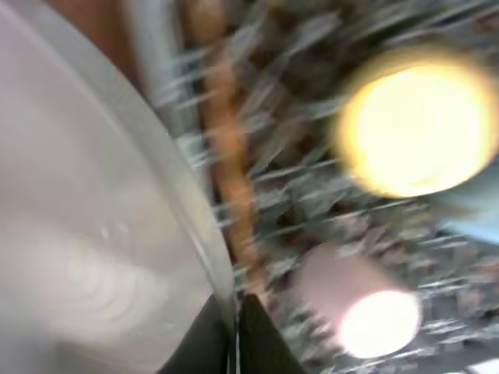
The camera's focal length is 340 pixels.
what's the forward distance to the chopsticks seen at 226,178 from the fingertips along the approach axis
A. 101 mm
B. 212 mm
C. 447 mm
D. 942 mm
B.
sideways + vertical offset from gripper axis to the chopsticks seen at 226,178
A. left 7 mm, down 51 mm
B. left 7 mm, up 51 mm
A.
